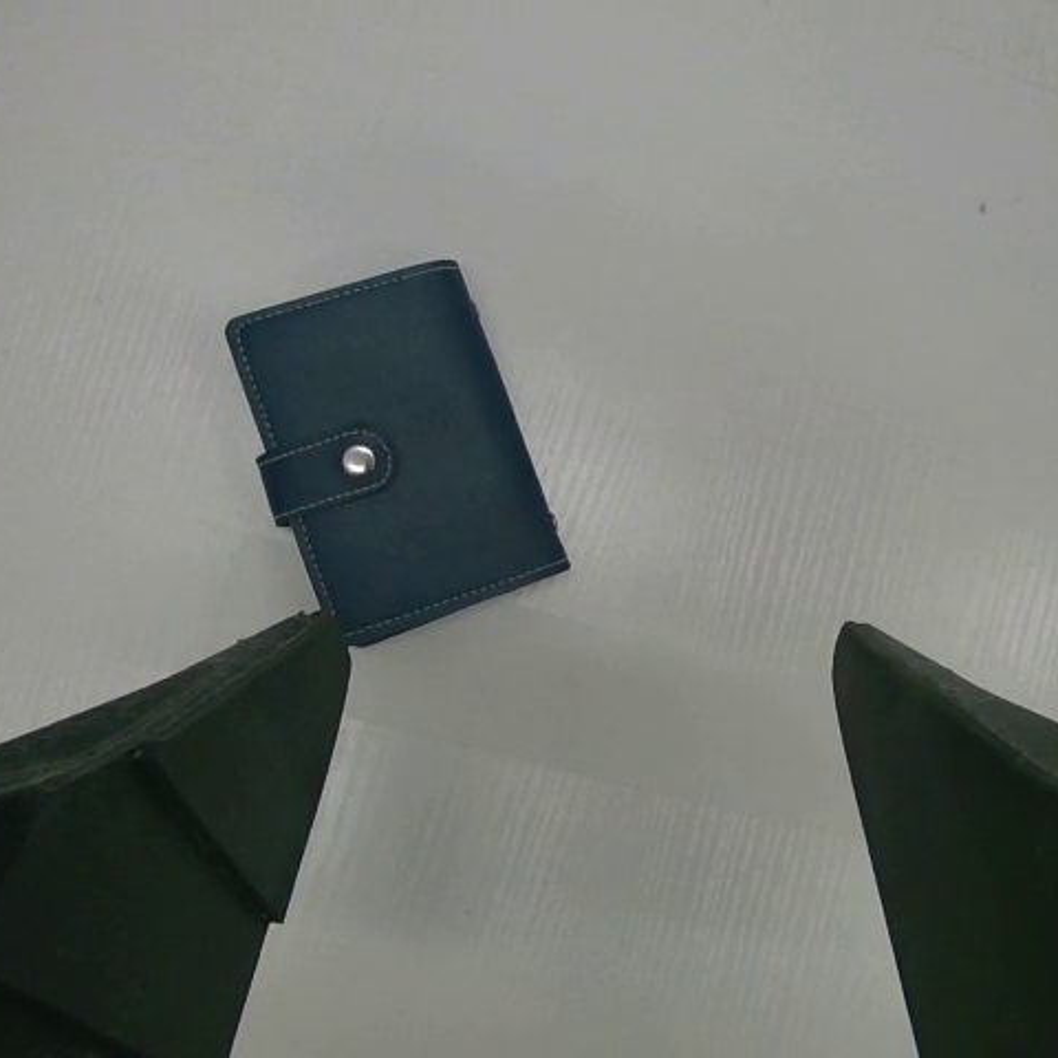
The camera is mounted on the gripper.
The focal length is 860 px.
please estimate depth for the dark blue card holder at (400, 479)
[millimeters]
about 260 millimeters
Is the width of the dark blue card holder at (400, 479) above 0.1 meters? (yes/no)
no
